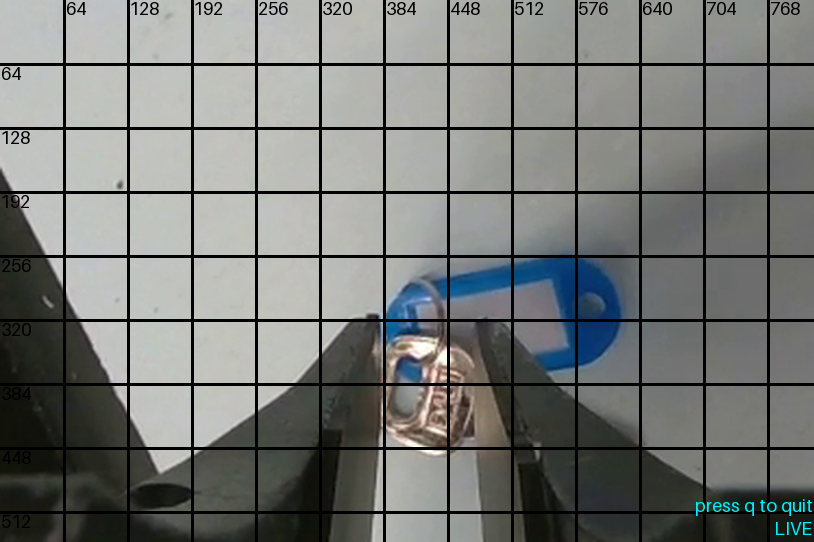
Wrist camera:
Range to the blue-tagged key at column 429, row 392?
around 173 millimetres
